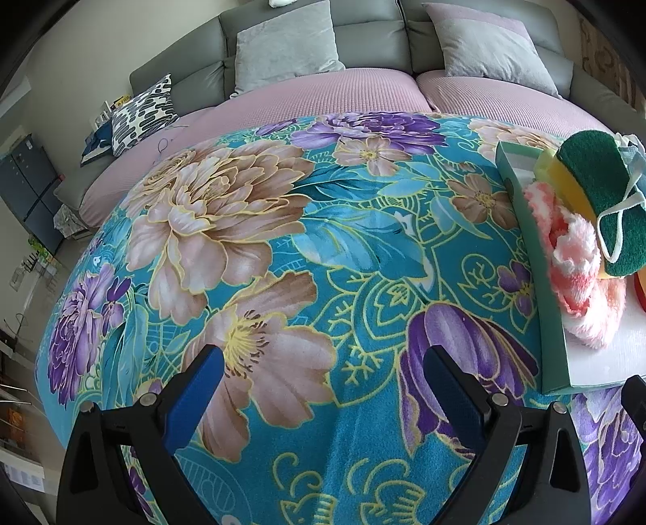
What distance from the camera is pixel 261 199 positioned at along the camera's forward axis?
0.755 feet

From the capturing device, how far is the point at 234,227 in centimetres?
21.7

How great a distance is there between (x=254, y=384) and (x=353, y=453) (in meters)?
0.07

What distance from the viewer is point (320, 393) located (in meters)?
0.12

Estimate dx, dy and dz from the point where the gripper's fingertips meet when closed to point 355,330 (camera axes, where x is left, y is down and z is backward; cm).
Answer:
(-2.0, -0.4, -1.1)

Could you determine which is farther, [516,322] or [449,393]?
[516,322]

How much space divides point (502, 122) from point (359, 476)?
467mm

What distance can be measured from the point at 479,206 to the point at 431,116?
0.673 ft

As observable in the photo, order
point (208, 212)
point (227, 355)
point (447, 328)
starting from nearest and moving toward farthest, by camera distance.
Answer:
point (447, 328)
point (227, 355)
point (208, 212)

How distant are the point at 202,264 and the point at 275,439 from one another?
0.522 feet

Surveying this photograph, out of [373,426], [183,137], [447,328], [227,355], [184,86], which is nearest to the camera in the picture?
[373,426]

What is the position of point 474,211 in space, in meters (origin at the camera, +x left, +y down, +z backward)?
(-0.123, -0.054, -0.169)

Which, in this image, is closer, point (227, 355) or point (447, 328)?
point (447, 328)

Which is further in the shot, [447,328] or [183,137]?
[183,137]

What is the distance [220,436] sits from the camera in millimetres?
117

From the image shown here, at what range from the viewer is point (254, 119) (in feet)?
1.38

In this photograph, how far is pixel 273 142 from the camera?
0.31m

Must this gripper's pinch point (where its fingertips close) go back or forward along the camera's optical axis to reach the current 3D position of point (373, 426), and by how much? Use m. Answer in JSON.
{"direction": "back", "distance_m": 0.021}

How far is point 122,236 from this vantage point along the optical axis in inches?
10.74

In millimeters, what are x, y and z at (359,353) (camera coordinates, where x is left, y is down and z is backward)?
(-21, 42, -135)

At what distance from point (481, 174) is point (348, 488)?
0.893 ft

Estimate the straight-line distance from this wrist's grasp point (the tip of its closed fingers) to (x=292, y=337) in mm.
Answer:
25

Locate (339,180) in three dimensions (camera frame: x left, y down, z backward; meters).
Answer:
(-0.016, -0.092, -0.222)

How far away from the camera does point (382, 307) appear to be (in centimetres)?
14.7

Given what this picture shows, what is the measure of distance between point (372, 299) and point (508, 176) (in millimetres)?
169

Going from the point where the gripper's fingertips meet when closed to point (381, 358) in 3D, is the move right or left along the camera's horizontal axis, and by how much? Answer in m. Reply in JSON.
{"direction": "right", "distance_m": 0.034}

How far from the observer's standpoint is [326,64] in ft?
1.82
